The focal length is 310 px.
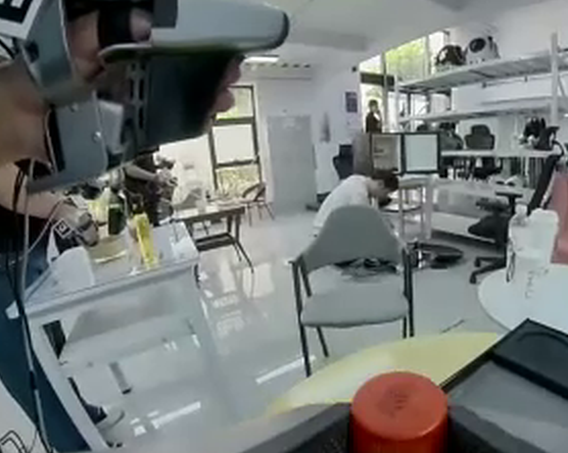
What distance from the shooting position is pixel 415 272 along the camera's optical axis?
8.015 ft

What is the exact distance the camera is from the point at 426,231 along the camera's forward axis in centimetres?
321.4

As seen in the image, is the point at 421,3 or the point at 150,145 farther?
the point at 421,3

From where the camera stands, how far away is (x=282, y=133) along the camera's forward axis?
19.480 ft

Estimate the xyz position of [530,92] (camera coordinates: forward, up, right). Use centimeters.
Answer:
(535.3, 333.9, 531.5)

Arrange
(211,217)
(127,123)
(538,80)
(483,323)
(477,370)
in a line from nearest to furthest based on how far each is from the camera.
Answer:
(127,123)
(477,370)
(483,323)
(211,217)
(538,80)

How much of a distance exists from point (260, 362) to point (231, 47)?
187.9 centimetres

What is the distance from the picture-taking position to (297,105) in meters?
6.006

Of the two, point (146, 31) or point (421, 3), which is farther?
point (421, 3)

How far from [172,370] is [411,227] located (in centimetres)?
294.4

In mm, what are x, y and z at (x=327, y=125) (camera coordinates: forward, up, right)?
(6120, 2019, 794)

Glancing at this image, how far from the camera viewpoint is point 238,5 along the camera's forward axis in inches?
6.83

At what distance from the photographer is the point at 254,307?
2.572m

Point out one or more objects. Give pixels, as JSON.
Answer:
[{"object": "small bottle", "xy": [399, 439]}]

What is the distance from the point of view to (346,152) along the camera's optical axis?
154.40 inches

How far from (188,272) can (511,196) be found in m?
2.371

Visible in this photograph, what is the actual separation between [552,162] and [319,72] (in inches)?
204.22

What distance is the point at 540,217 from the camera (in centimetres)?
67.9
